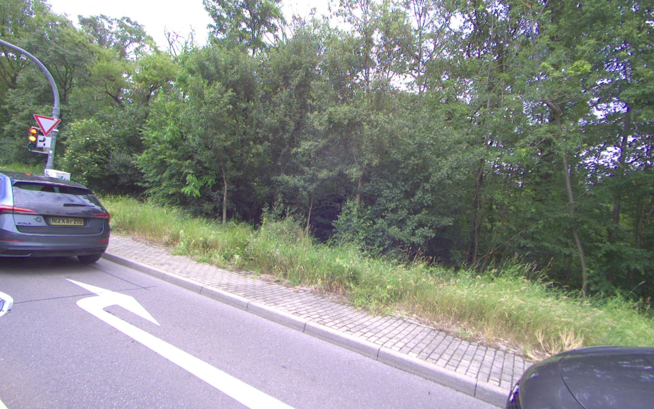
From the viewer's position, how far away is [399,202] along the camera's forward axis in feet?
33.4

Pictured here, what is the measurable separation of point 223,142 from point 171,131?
3.74 metres

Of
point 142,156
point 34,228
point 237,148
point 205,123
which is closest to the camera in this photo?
point 34,228

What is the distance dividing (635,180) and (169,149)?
54.8 feet

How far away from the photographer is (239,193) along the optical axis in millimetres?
15407

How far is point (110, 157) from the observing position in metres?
19.3

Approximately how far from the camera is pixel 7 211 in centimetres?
481

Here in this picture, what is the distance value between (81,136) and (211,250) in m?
15.3

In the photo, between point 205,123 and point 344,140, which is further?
point 205,123

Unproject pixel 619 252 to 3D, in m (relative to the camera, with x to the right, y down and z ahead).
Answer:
(7.75, 0.99, 8.97)

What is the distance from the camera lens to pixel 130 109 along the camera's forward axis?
20524 millimetres

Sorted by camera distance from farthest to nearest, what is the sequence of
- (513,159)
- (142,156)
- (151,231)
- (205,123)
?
(142,156), (205,123), (513,159), (151,231)

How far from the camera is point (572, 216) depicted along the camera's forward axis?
10.0 meters

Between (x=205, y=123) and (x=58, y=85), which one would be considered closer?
(x=205, y=123)

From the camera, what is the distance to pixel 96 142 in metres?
17.5

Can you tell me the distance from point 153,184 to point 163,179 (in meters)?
1.70

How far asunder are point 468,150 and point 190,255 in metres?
8.02

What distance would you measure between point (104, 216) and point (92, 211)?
0.93 ft

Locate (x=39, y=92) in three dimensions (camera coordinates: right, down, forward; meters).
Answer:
(-16.35, -6.58, 18.99)

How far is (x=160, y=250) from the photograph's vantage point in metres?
8.04

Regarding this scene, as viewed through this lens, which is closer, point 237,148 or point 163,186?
point 237,148

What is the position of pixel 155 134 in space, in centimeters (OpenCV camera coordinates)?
(-763, -337, 1486)

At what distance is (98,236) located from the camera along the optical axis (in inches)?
227
